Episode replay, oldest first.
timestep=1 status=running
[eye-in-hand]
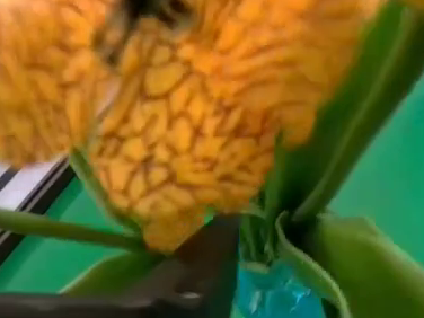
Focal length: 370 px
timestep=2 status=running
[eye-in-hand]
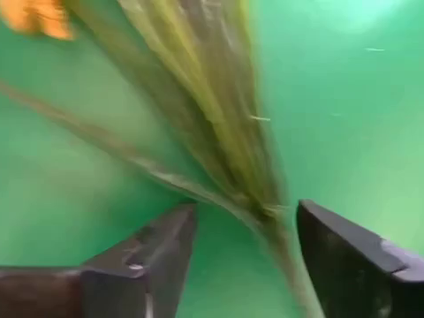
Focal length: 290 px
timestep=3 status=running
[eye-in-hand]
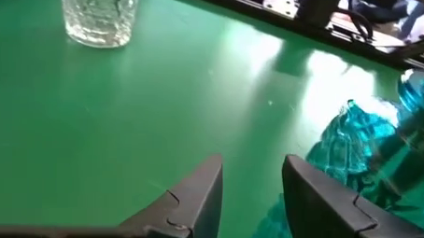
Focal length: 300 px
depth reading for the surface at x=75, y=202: 7.0 in
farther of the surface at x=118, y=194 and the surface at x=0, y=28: The surface at x=0, y=28
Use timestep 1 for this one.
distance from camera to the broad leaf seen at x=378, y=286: 2.4 in
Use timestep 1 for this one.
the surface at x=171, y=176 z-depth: 3.4 in
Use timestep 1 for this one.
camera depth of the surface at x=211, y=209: 3.5 in
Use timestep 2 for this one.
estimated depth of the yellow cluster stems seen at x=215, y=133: 4.1 in
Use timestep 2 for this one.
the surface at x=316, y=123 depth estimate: 4.7 in
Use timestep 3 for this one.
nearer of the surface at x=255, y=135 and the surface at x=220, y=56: The surface at x=255, y=135
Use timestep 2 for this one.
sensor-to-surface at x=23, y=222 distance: 3.8 in
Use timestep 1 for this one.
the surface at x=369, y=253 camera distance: 2.8 in
